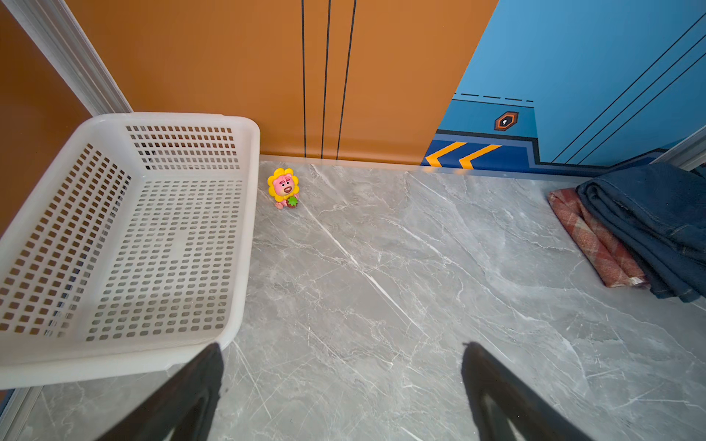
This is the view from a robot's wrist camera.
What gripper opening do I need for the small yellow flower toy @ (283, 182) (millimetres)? Approximately 52 mm
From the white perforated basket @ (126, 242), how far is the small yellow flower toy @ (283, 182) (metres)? Approximately 0.265 m
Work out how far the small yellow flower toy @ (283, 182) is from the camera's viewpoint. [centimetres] Approximately 43.0 cm
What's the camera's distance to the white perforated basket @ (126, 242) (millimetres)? Approximately 400 mm
